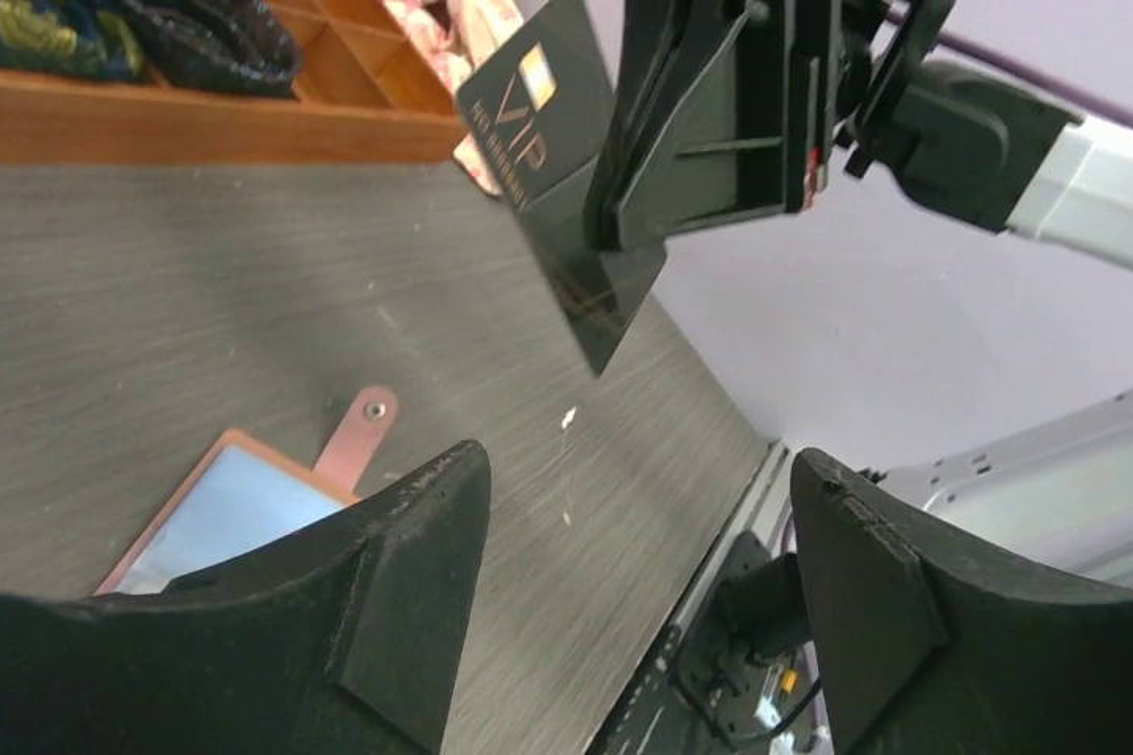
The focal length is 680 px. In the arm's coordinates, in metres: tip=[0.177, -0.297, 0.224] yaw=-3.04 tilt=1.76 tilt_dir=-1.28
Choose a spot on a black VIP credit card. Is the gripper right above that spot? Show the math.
Black VIP credit card: at (535, 95)
Going straight down, the gripper lands: below the picture
Gap right in the picture ≈ -0.063 m
Gap up in the picture ≈ 0.045 m
Picture right, in the arm's axes = (cos(yaw), sin(yaw)) = (cos(-3.04), sin(-3.04)) = (-0.995, -0.101)
Picture up, in the arm's axes = (-sin(yaw), cos(yaw)) = (0.101, -0.995)
Move = gap right · picture right + gap up · picture up = -0.063 · (-0.995, -0.101) + 0.045 · (0.101, -0.995) = (0.067, -0.038) m
Goal = tip + move = (0.177, -0.297) + (0.067, -0.038) = (0.244, -0.335) m
Length of the move = √(0.067² + (-0.038)²) = 0.077 m
Lined up (within 0.02 m)? 0.077 ≥ 0.02, so no
